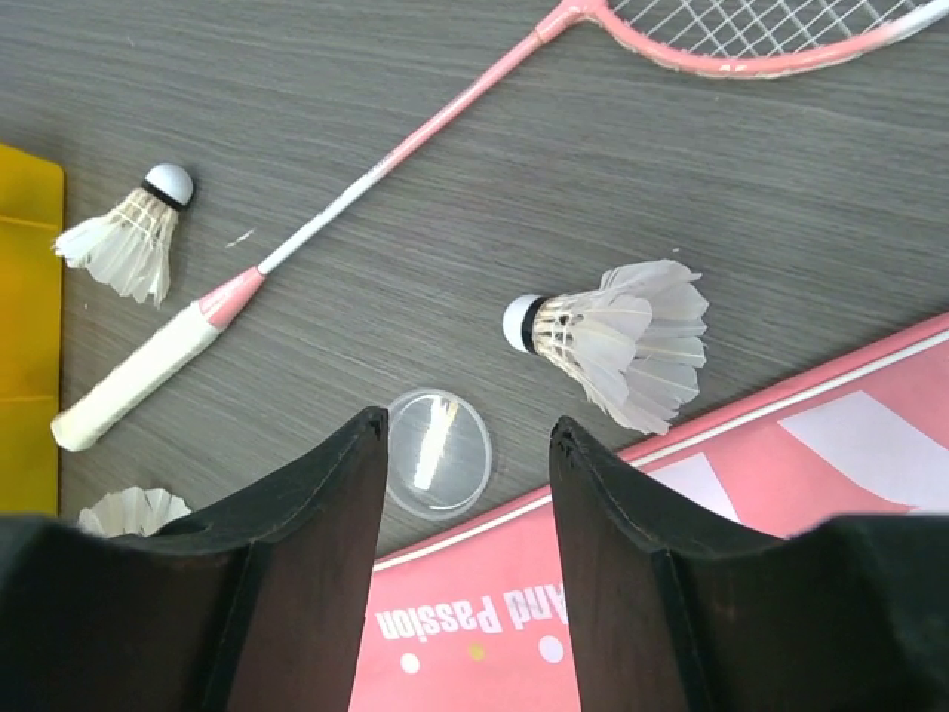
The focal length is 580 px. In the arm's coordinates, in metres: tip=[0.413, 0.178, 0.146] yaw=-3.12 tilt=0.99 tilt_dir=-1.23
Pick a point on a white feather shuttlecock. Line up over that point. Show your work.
White feather shuttlecock: pixel (625, 337)
Where the gripper would land: (589, 406)
Error right in the picture ≈ 0.028 m
Error up in the picture ≈ 0.026 m
Picture right, in the arm's axes = (cos(yaw), sin(yaw)) = (cos(-3.12), sin(-3.12)) = (-1.000, -0.022)
Picture up, in the arm's axes = (-sin(yaw), cos(yaw)) = (0.022, -1.000)
Move = error right × picture right + error up × picture up = 0.028 × (-1.000, -0.022) + 0.026 × (0.022, -1.000) = (-0.027, -0.027) m
Goal = tip + move = (0.413, 0.178) + (-0.027, -0.027) = (0.386, 0.151) m
Distance to move = √((-0.027)² + (-0.027)²) = 0.038 m
Lined up before the move (within 0.02 m)? 0.038 ≥ 0.02, so no
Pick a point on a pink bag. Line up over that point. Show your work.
Pink bag: pixel (466, 634)
Where the gripper would land: (589, 406)
Error right in the picture ≈ -0.056 m
Error up in the picture ≈ -0.109 m
Picture right, in the arm's axes = (cos(yaw), sin(yaw)) = (cos(-3.12), sin(-3.12)) = (-1.000, -0.022)
Picture up, in the arm's axes = (-sin(yaw), cos(yaw)) = (0.022, -1.000)
Move = error right × picture right + error up × picture up = -0.056 × (-1.000, -0.022) + (-0.109) × (0.022, -1.000) = (0.054, 0.110) m
Goal = tip + move = (0.413, 0.178) + (0.054, 0.110) = (0.467, 0.288) m
Distance to move = √(0.054² + 0.110²) = 0.123 m
Lined up before the move (within 0.02 m)? 0.123 ≥ 0.02, so no
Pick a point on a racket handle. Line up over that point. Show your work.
Racket handle: pixel (186, 334)
Where the gripper would land: (589, 406)
Error right in the picture ≈ -0.237 m
Error up in the picture ≈ 0.038 m
Picture right, in the arm's axes = (cos(yaw), sin(yaw)) = (cos(-3.12), sin(-3.12)) = (-1.000, -0.022)
Picture up, in the arm's axes = (-sin(yaw), cos(yaw)) = (0.022, -1.000)
Move = error right × picture right + error up × picture up = -0.237 × (-1.000, -0.022) + 0.038 × (0.022, -1.000) = (0.238, -0.033) m
Goal = tip + move = (0.413, 0.178) + (0.238, -0.033) = (0.651, 0.145) m
Distance to move = √(0.238² + (-0.033)²) = 0.240 m
Lined up before the move (within 0.02 m)? 0.240 ≥ 0.02, so no
